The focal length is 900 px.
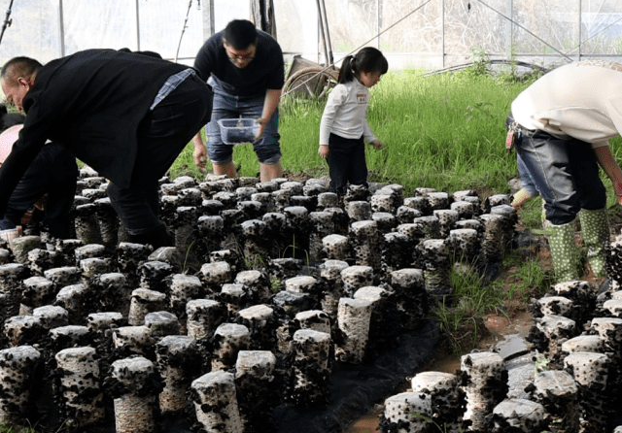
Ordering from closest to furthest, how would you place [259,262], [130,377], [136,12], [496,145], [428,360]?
[130,377], [428,360], [259,262], [496,145], [136,12]

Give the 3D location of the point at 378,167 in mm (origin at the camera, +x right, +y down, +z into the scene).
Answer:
(441, -322, 5897)

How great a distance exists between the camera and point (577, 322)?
2.69 m

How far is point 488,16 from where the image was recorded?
13116mm

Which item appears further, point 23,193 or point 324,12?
point 324,12

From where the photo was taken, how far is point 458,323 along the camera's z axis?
333 cm

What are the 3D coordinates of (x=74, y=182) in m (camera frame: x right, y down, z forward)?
(-1.07, -0.16, 4.02)

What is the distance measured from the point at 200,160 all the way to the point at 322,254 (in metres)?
1.13

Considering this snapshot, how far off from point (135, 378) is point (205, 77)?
279 centimetres

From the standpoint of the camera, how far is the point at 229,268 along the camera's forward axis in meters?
3.17

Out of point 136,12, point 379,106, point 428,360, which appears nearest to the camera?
point 428,360

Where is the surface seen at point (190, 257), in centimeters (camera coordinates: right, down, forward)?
(-54, 18, 397)

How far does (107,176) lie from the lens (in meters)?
3.47

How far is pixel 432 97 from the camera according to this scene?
310 inches

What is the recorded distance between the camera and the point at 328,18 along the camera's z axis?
14436 millimetres

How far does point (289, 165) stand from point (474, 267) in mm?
2604

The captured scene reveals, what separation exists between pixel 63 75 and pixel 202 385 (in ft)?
5.31

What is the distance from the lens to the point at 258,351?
2411 mm

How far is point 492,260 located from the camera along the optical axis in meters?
4.06

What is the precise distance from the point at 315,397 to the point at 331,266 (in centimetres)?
77

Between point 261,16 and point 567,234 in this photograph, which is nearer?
point 567,234

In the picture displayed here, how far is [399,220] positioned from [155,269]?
1.29 m

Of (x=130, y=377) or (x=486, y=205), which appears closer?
(x=130, y=377)
